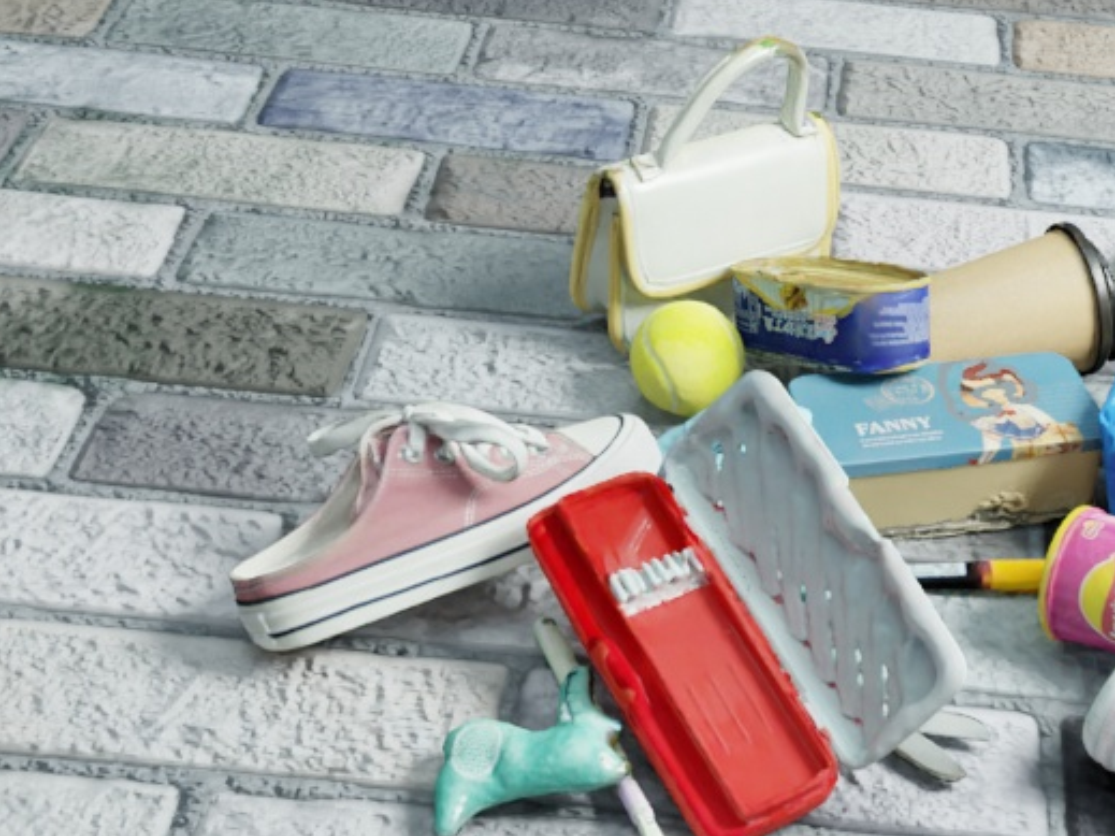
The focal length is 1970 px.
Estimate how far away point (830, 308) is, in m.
1.099
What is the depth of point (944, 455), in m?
1.063
